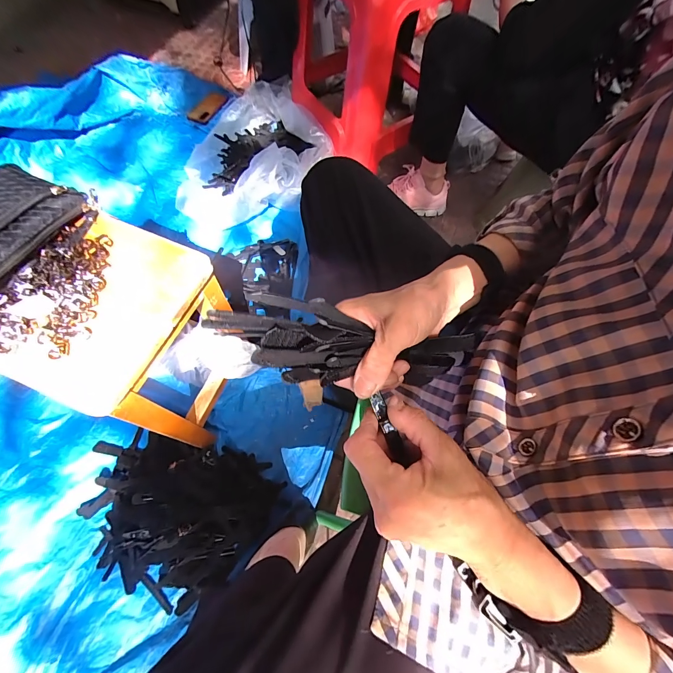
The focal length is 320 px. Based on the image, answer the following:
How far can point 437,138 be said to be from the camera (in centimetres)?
87.9

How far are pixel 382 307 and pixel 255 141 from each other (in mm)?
978

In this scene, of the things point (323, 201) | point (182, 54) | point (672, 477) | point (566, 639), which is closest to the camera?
point (672, 477)

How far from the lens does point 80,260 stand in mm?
409

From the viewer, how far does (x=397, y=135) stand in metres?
0.90

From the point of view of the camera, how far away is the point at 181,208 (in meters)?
0.94

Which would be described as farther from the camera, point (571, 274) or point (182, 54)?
point (182, 54)

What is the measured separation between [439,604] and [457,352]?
0.699 ft

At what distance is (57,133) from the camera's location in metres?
1.05

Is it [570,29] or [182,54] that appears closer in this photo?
[570,29]

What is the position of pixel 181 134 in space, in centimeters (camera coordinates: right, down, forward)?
(-55.2, -71.8, 115.3)

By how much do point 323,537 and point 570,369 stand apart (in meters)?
0.59

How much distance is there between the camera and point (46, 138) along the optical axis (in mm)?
1033

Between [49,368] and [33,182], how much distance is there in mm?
250

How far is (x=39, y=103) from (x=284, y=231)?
2.729ft

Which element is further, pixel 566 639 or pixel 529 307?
pixel 529 307

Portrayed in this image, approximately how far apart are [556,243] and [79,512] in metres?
0.89

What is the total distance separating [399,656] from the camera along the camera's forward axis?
243 millimetres

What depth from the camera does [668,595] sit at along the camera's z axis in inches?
5.80

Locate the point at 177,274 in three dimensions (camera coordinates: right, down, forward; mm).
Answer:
(-209, -81, 424)

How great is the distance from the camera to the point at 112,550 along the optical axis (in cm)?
59.6

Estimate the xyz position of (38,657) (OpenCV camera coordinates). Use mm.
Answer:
(-505, 544, 548)

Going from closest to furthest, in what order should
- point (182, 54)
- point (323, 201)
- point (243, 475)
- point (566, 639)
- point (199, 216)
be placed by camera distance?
point (566, 639)
point (323, 201)
point (243, 475)
point (199, 216)
point (182, 54)
